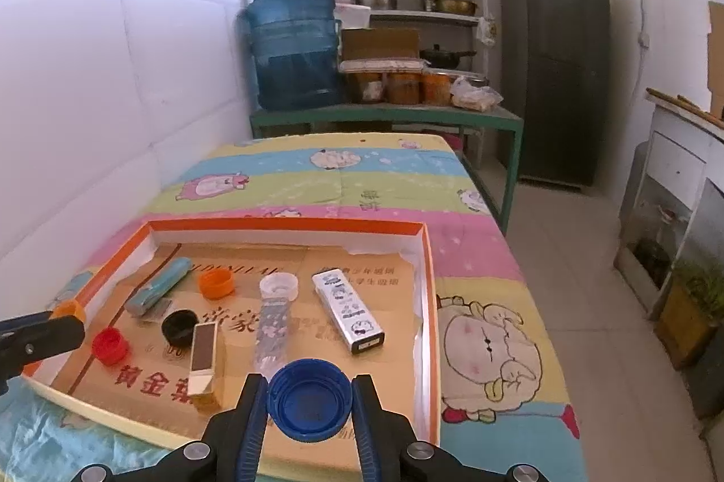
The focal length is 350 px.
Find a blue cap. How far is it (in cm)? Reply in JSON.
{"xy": [310, 395], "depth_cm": 12.7}
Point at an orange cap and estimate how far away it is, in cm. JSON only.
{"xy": [216, 283], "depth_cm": 29.8}
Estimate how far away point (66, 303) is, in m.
0.175
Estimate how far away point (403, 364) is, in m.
0.224
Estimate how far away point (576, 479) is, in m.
0.141
